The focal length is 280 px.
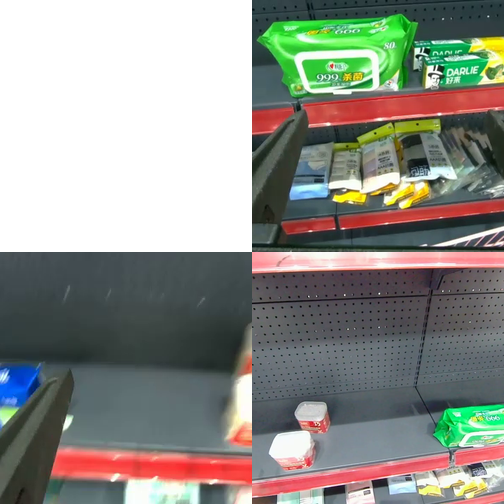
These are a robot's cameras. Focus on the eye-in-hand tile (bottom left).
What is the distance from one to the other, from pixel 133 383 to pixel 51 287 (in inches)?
9.47

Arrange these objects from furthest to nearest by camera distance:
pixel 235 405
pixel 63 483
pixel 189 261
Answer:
pixel 63 483 > pixel 189 261 > pixel 235 405

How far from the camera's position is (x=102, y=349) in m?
0.458

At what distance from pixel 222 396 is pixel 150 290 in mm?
232

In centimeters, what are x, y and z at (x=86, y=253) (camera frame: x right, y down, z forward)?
(-6.1, -19.9, 47.6)

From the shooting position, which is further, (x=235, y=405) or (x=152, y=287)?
(x=152, y=287)

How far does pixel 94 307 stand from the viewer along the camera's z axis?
52.0 centimetres

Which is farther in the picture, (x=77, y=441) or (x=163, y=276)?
(x=163, y=276)

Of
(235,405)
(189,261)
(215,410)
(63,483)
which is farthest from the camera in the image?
(63,483)

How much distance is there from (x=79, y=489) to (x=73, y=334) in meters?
0.410

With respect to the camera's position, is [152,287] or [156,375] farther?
[152,287]

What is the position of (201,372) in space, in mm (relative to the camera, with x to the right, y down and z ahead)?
(117, -8, 424)

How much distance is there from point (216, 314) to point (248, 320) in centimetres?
5.8

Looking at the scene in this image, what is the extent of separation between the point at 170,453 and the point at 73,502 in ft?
1.411

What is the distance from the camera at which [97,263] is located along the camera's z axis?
48.2 cm

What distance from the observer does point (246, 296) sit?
492 mm

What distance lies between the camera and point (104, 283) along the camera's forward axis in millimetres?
504

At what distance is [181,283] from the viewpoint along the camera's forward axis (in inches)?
19.31

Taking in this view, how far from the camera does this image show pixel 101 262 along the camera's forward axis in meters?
0.480

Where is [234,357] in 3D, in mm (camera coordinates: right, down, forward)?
(177, -33, 442)

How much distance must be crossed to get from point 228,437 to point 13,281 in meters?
0.440

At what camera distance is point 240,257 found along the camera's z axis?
1.480 ft

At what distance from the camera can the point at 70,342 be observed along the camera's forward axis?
469 mm
